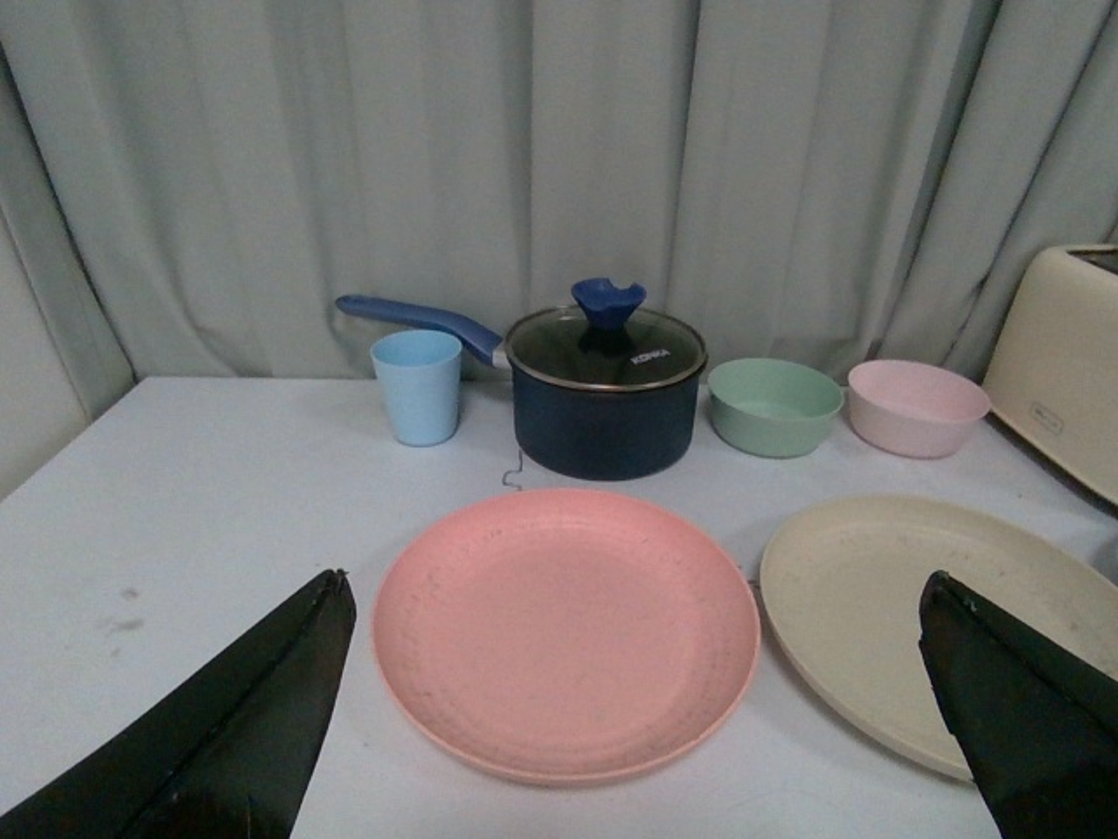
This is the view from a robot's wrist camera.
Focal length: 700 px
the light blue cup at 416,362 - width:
0.064 m
